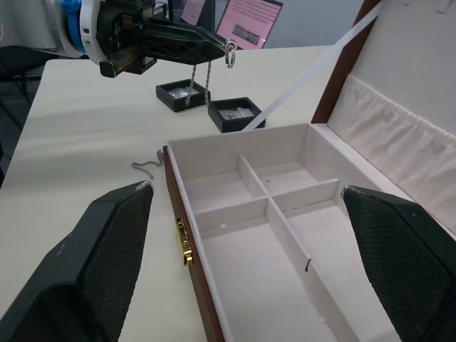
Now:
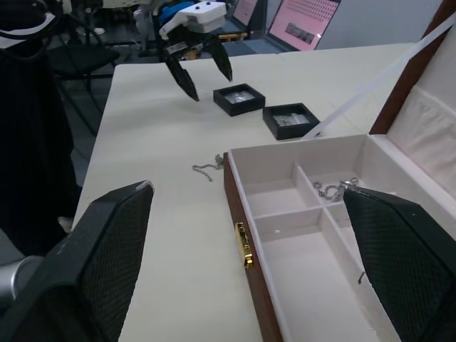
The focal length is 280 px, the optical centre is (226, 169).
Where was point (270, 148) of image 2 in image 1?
[212, 140]
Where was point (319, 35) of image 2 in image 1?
[264, 37]
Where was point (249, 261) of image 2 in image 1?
[189, 258]
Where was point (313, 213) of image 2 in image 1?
[259, 204]
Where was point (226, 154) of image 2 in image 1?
[165, 147]
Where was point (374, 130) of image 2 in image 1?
[315, 119]
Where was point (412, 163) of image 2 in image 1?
[352, 149]
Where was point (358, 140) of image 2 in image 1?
[300, 129]
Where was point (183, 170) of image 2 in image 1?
[122, 169]
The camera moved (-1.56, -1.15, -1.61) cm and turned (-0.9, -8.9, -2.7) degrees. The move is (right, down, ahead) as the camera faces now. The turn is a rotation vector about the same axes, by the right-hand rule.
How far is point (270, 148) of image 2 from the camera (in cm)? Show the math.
In image 1: (212, 140)
Lens distortion: small
With the camera's turn undone = (212, 140) rotated by (0.9, 8.9, 2.7) degrees = (257, 136)
Shift in x = 257 - 270 = -13 px
Pixels from centre = 257 - 226 = 31 px
Depth = (focal length · move right - pixels from centre · move ahead) / shift = (280 · (-1.56) - 31 · (-1.61)) / (-13) = (-436.8 - (-49.91)) / (-13) = -386.89 / (-13) = 29.8 cm
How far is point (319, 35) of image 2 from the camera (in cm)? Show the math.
In image 1: (264, 37)
Lens distortion: small
With the camera's turn undone = (264, 37) rotated by (0.9, 8.9, 2.7) degrees = (317, 30)
Shift in y = 30 - 35 = -5 px, too small to triangulate
Depth ≈ 101.3 cm
